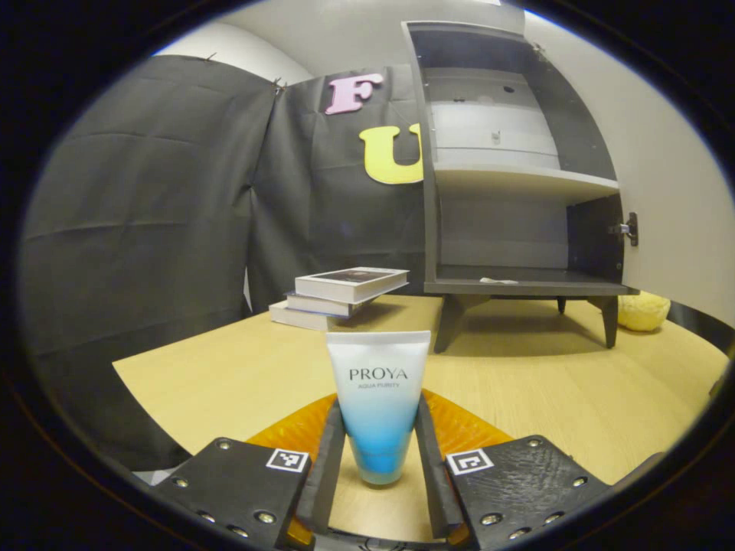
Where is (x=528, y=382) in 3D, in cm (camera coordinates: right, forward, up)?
(24.3, 27.9, -18.5)

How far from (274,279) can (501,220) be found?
3.162 ft

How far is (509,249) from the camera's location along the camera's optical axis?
22.31 inches

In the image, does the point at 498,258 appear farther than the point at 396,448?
Yes

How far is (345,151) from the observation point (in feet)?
3.098

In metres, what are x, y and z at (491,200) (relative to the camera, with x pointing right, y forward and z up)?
(0.322, 0.556, 0.224)

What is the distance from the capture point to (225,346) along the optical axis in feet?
1.425

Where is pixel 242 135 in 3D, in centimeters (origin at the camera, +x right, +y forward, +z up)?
(-64.6, 93.0, 80.2)

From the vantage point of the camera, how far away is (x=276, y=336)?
512 mm

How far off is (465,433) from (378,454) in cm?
5.9

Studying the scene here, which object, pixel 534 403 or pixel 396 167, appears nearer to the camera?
pixel 534 403

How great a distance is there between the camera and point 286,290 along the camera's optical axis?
108.7cm

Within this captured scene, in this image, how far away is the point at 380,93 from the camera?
0.879 metres

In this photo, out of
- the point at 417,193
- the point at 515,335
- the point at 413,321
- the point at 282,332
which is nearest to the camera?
the point at 515,335

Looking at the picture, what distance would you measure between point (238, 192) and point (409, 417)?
3.883 ft

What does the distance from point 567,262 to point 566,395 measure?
0.462m

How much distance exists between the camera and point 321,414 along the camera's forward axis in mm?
112

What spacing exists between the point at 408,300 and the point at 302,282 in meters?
0.404

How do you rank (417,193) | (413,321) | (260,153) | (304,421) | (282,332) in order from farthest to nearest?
(260,153) → (417,193) → (413,321) → (282,332) → (304,421)

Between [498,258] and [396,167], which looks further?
[396,167]

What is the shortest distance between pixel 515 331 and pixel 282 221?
102.1 cm

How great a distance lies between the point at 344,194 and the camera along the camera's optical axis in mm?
961

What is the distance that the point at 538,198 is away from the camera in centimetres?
45.8
